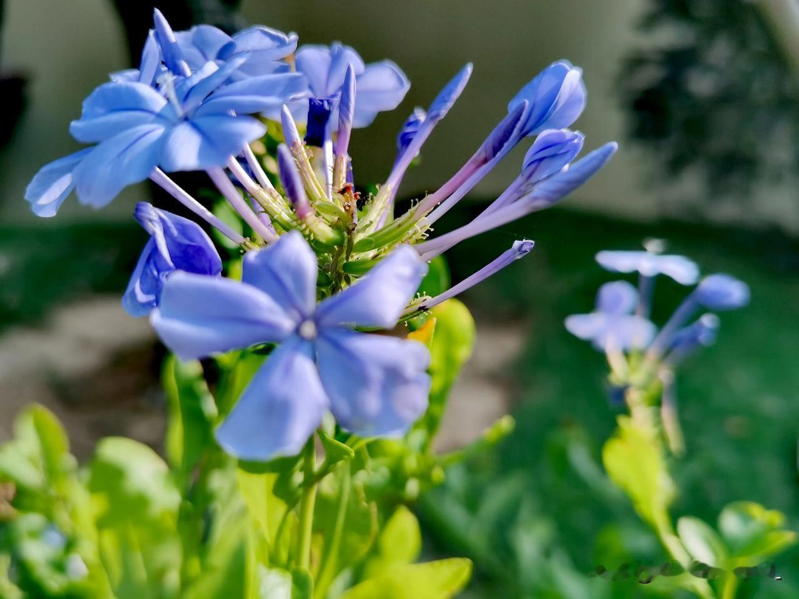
Prompt: what length is the blue petal at (x=216, y=316)
Response: 1.2 centimetres

Prompt: Between the green stem at (x=308, y=504) and the blue petal at (x=216, y=316), which is nearer the lens?
Response: the blue petal

Prompt: Camera distance of the purple-tinged bud at (x=478, y=276)?
Response: 9.8 centimetres

